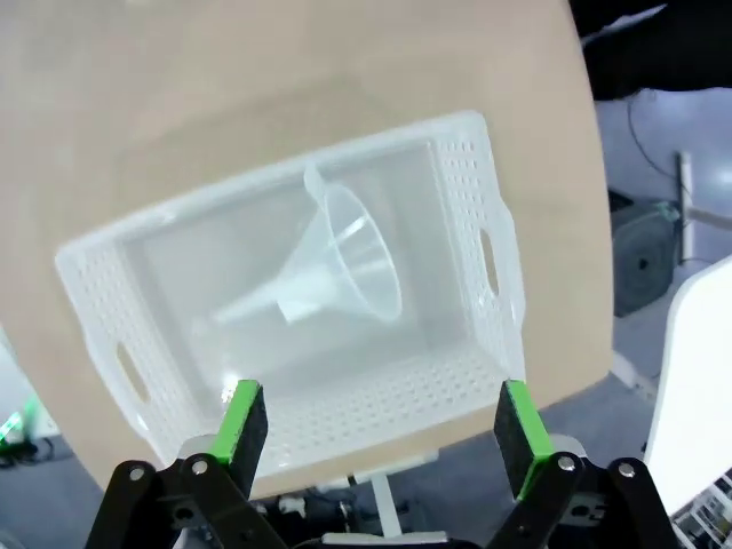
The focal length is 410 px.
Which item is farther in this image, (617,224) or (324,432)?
(617,224)

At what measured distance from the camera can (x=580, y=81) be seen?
0.313 metres

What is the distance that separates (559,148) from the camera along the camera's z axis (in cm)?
32.8

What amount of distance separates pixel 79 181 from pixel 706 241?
7.240 feet

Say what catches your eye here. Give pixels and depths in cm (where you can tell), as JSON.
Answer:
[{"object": "basket", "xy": [378, 402], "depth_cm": 33.0}, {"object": "clear funnel", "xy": [343, 259]}]

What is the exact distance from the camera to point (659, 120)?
4.270ft

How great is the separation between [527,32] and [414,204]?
184mm

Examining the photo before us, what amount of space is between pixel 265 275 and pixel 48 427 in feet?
1.539

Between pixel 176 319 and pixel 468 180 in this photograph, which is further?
pixel 176 319

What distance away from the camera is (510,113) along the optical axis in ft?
1.024

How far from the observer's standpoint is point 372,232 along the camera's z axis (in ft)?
1.058

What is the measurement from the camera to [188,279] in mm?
308

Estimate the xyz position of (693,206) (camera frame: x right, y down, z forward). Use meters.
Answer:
(1.466, -0.338, 1.434)

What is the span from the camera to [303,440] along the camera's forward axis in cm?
30.8

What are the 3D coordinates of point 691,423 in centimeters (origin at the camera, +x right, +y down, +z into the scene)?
(53.3, 23.4, 50.5)

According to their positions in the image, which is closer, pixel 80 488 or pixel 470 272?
pixel 470 272

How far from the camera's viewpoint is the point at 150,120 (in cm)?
26.8

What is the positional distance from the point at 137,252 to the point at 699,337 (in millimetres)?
677
